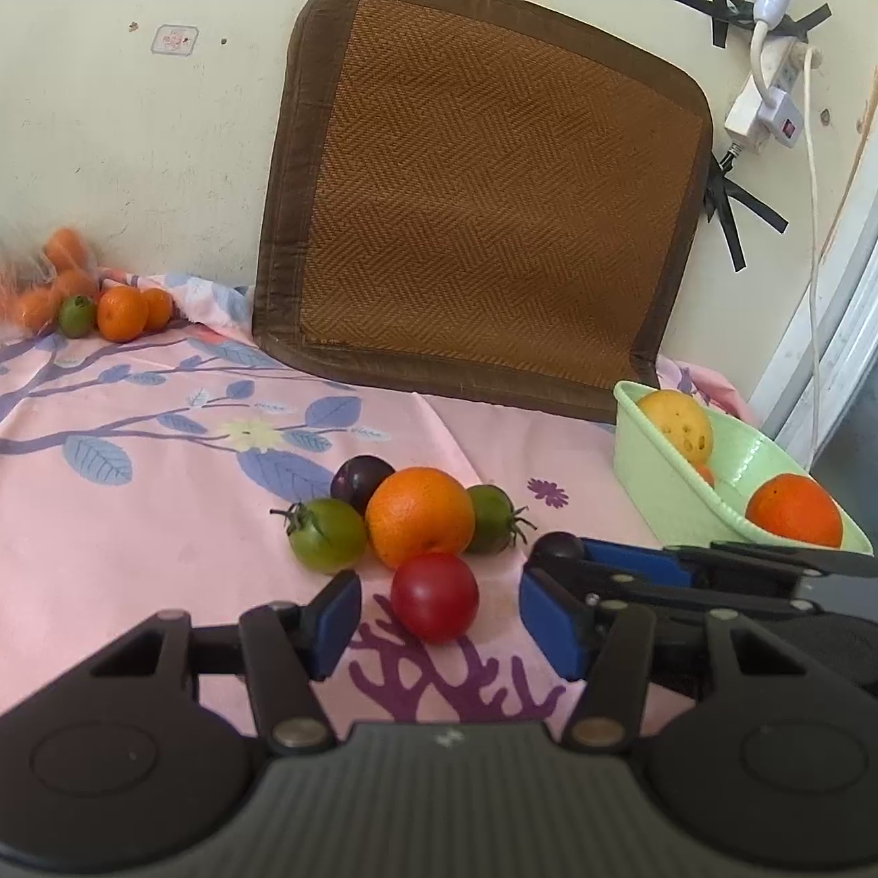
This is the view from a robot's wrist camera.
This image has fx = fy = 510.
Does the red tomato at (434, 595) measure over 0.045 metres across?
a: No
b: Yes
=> a
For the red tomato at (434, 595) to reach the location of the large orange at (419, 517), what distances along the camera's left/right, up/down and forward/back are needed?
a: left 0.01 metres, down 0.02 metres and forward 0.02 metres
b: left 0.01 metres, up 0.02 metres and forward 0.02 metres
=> b
